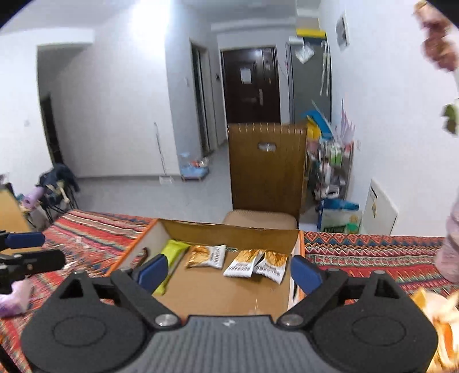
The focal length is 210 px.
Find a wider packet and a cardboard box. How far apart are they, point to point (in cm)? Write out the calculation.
Wider packet: at (271, 267), depth ≈ 38.8 cm
Cardboard box: at (203, 290), depth ≈ 37.2 cm
Offset across the image ≈ 13.5 cm
Depth offset = 38.8 − 37.2 = 1.6 cm
Total distance = √(offset across the image² + depth offset²) = √(13.5² + 1.6²) = 13.6 cm
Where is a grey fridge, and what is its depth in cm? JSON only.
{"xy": [305, 77], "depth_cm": 218.6}
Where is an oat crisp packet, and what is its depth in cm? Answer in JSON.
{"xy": [201, 255], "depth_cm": 43.6}
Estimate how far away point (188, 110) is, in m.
2.866
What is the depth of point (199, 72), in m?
3.136
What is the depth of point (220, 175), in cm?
290.2
